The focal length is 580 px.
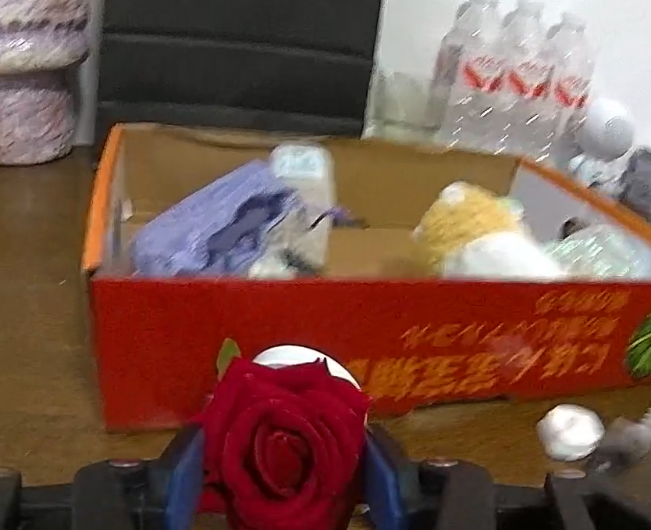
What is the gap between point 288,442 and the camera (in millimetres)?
130

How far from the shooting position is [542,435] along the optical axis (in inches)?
9.70

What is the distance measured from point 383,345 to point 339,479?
0.338 ft

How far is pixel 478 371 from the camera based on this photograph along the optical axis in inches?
9.77

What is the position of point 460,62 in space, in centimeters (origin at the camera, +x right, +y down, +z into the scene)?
(15.1, -22.2, 60.5)

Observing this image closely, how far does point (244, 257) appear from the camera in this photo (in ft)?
0.837

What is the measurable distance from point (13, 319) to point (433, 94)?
512 millimetres

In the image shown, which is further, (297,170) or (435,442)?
(297,170)

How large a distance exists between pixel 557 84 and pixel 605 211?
1.049ft

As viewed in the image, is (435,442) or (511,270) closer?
(435,442)

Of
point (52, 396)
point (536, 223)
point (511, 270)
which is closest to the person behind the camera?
point (52, 396)

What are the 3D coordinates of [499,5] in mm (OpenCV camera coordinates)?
(213, -313, 631)

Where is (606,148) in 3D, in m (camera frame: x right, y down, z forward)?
(0.357, -0.149, 0.667)

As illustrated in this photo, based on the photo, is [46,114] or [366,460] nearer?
[366,460]

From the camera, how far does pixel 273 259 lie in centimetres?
26.4

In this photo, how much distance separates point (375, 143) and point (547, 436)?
0.256m

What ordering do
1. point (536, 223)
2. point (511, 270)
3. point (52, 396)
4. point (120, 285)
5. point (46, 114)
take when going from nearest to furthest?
1. point (120, 285)
2. point (52, 396)
3. point (511, 270)
4. point (536, 223)
5. point (46, 114)

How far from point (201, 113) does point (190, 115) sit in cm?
1.0

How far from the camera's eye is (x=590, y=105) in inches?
26.30

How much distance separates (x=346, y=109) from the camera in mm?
535

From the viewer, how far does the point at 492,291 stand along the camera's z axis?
0.227 metres

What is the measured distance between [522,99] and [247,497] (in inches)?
24.29

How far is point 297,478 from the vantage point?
0.419 ft
